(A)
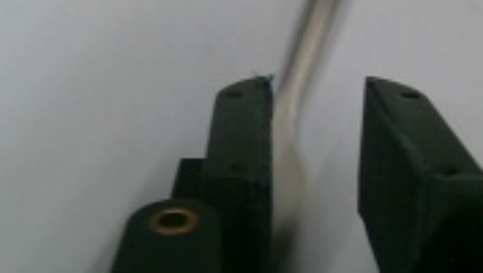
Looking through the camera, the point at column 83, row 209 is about 13.3cm away.
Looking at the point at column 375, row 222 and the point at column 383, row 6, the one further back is the point at column 383, row 6.
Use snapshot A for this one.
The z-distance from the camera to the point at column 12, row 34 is 15.2cm.
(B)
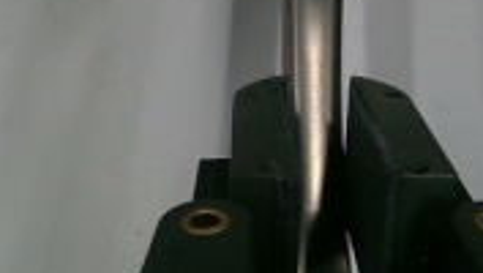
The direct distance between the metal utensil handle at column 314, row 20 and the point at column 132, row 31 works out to 8.6cm.
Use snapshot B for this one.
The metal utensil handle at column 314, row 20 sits 11.4cm from the camera.
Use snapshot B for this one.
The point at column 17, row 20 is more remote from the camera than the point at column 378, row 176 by 11.2cm.
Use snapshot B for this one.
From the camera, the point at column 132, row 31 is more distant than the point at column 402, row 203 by 11.1cm.
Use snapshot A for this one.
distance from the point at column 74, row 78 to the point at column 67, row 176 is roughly 2.5cm
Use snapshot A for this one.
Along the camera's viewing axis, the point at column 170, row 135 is 13.9cm out.
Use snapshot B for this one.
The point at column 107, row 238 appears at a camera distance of 15.7cm.
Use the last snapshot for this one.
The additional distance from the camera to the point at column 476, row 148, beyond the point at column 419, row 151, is 7.8cm.
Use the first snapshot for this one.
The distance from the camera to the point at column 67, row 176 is 13.6cm.
